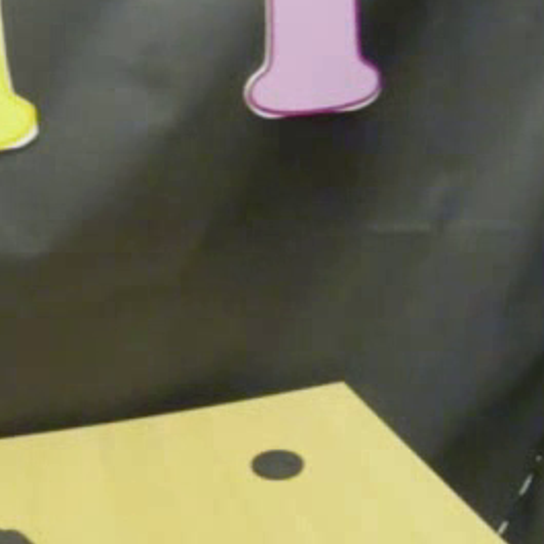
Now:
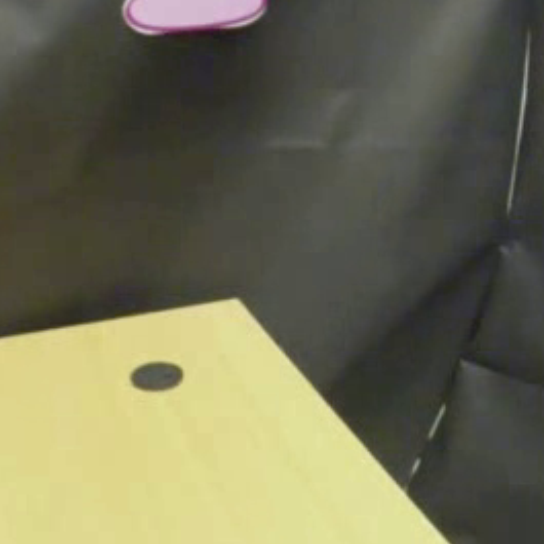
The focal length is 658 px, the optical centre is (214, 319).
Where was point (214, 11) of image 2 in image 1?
[333, 93]
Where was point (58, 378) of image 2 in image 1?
[172, 463]
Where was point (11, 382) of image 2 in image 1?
[131, 469]
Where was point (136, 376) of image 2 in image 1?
[256, 464]
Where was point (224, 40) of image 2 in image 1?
[338, 122]
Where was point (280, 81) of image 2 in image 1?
[389, 163]
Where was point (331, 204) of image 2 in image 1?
[436, 284]
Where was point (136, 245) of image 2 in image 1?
[250, 328]
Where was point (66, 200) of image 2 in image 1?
[184, 284]
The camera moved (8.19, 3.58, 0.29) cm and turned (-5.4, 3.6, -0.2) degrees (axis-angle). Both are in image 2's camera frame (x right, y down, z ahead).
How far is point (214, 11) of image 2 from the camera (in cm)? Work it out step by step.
In image 1: (333, 93)
Lens distortion: too large to triangulate
Estimated depth ≈ 60.3 cm
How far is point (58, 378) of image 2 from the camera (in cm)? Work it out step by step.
In image 1: (172, 463)
Lens distortion: too large to triangulate
Estimated depth ≈ 64.5 cm
